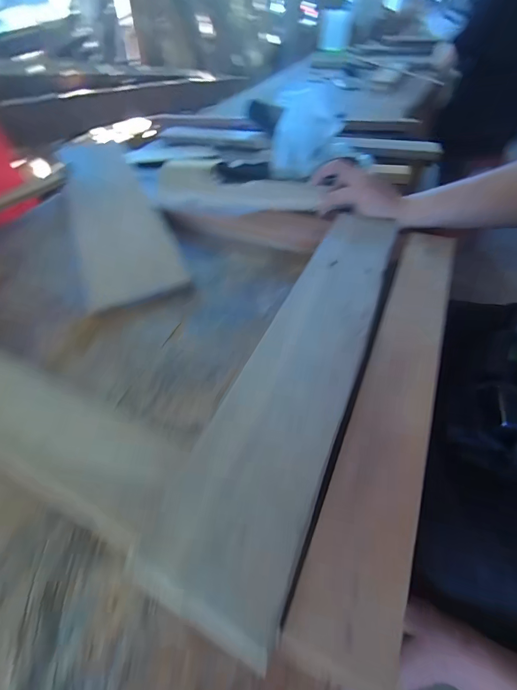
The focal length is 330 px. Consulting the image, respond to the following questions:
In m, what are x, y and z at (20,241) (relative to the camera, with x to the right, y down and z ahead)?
(-0.375, -0.164, 0.518)

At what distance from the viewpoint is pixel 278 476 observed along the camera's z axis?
0.231 meters

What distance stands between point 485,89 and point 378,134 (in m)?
1.104

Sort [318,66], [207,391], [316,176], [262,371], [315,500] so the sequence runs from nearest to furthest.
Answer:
[315,500] → [262,371] → [207,391] → [316,176] → [318,66]

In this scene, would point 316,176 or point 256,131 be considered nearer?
point 316,176

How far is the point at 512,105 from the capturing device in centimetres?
150.2

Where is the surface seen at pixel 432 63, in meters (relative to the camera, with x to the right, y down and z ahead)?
(0.728, -1.180, 1.377)

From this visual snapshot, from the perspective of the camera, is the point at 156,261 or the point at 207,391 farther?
the point at 156,261

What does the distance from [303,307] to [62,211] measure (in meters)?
0.428

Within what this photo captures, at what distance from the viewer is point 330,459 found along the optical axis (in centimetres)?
24.1

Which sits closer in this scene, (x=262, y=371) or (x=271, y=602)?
(x=271, y=602)

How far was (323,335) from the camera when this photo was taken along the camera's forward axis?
307mm

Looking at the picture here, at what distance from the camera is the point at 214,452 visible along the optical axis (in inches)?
9.38

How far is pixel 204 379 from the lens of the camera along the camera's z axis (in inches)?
13.40

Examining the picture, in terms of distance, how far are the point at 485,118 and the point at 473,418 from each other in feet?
5.784

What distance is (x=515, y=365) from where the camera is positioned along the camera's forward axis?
38.7 centimetres

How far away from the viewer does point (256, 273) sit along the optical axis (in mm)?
461

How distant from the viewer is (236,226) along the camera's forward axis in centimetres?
51.6

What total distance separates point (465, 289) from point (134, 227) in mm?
1624

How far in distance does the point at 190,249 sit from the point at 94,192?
0.196 m

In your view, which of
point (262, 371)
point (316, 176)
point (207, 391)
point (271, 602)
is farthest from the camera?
point (316, 176)

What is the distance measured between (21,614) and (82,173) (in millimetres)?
602

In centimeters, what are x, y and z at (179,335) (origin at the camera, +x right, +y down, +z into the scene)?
(-9.1, -1.1, 38.1)
